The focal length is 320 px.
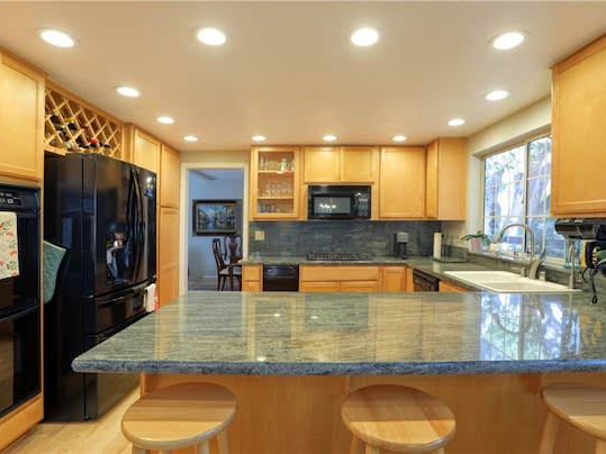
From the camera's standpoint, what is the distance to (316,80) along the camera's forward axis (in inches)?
78.6

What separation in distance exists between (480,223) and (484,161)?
2.13 ft

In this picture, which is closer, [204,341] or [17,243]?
[204,341]

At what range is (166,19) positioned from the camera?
1.40 m

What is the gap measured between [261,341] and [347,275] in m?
2.45

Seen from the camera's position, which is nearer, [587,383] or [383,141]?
[587,383]

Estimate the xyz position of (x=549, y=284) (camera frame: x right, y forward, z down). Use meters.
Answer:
(1.66, 2.19, 0.39)

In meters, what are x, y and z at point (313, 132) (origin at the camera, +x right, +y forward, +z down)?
(0.10, 3.17, -0.95)

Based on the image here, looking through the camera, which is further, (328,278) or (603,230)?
(328,278)

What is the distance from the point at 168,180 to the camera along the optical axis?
367cm

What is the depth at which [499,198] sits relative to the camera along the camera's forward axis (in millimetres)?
3149

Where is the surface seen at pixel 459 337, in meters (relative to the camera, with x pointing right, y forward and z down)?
(0.54, 1.11, 0.38)

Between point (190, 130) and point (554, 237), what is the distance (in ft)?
10.7

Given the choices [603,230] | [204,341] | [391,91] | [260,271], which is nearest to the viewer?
[204,341]

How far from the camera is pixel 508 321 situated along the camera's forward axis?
4.26 feet

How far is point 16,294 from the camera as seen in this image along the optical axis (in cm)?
167

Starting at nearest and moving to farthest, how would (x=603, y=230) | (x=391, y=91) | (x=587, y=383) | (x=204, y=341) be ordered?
(x=204, y=341) → (x=587, y=383) → (x=603, y=230) → (x=391, y=91)

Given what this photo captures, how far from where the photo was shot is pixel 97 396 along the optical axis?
6.57 feet

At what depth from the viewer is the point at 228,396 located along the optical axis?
1047 millimetres

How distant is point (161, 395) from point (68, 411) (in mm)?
1486

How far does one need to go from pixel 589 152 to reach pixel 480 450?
58.0 inches

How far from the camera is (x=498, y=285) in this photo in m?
2.24

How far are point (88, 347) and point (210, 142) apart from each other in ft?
7.83
